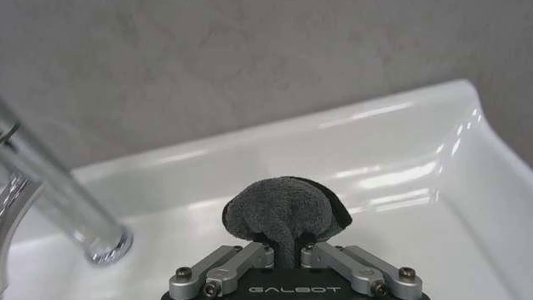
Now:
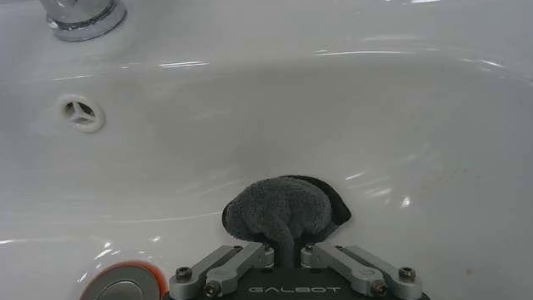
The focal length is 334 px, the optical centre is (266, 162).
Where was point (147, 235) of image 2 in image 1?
out of view
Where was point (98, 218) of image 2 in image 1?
out of view
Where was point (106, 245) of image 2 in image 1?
out of view
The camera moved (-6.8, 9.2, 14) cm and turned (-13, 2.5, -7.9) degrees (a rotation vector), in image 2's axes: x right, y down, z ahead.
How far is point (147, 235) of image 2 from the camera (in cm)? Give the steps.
In image 1: out of view, so can't triangulate
Estimated depth ≈ 22.7 cm
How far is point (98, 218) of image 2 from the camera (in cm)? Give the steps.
In image 1: out of view, so can't triangulate
Estimated depth ≈ 23.9 cm
